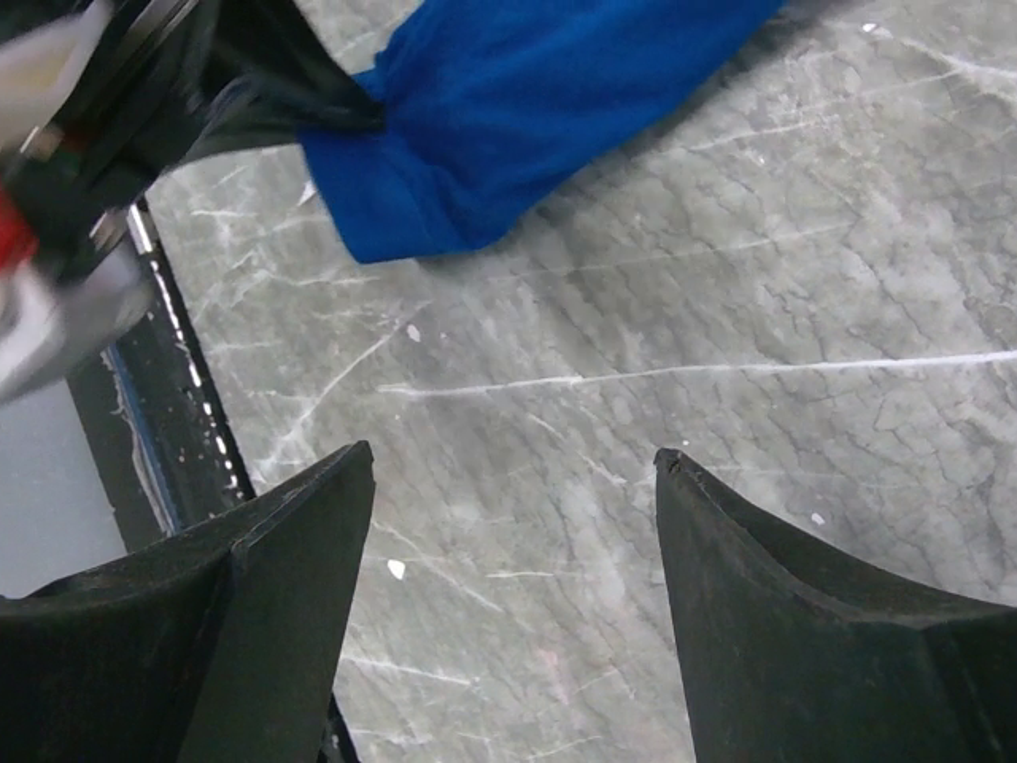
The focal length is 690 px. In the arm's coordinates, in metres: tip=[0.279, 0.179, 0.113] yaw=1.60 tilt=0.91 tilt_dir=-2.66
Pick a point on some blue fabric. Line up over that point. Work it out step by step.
Blue fabric: pixel (520, 83)
Going straight down, the gripper lands at: (670, 410)
Gap right in the picture ≈ -0.047 m
Gap up in the picture ≈ 0.111 m
Picture right, in the arm's axes = (cos(yaw), sin(yaw)) = (cos(1.60), sin(1.60)) = (-0.029, 1.000)
Picture up, in the arm's axes = (-sin(yaw), cos(yaw)) = (-1.000, -0.029)
Move = gap right * picture right + gap up * picture up = -0.047 * (-0.029, 1.000) + 0.111 * (-1.000, -0.029) = (-0.110, -0.050) m
New position = tip + move = (0.279, 0.179) + (-0.110, -0.050) = (0.169, 0.129) m
Distance to move = sqrt((-0.110)^2 + (-0.050)^2) = 0.121 m
Lined up before the move (within 0.02 m)? 0.121 >= 0.02, so no
